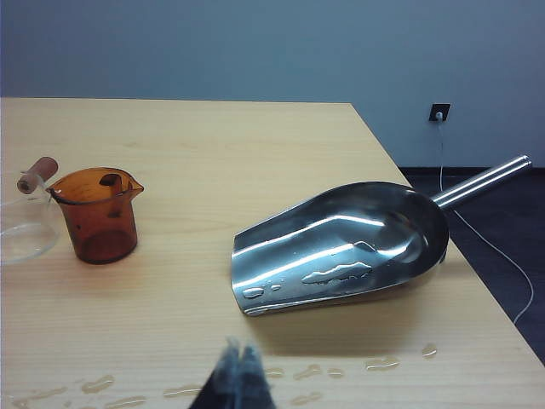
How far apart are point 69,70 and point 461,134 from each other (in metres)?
1.84

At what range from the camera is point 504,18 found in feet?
5.40

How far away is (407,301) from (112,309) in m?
0.22

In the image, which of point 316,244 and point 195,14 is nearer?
point 316,244

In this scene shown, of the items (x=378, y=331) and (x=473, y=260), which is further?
(x=473, y=260)

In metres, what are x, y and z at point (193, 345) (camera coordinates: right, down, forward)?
(-0.055, 0.093, 0.255)

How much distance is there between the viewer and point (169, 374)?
0.776ft

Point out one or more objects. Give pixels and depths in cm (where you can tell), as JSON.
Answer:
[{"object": "amber beaker", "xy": [96, 215]}, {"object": "steel scoop", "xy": [341, 248], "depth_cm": 29.7}]

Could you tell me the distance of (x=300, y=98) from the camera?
70.74 inches

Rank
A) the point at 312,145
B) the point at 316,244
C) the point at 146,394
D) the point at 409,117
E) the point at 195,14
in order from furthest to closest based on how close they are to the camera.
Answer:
the point at 409,117
the point at 195,14
the point at 312,145
the point at 316,244
the point at 146,394

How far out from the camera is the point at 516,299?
4.307 feet

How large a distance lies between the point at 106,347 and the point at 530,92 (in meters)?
2.13

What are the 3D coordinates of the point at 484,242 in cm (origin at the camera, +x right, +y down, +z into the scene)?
(84.5, 15.9, 158.5)

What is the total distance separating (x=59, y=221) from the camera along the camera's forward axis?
363 mm

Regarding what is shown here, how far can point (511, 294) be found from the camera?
133.6cm

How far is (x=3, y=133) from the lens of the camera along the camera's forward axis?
52.5 centimetres

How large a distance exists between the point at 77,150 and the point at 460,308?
1.512 ft

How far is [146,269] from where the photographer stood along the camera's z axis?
313 millimetres
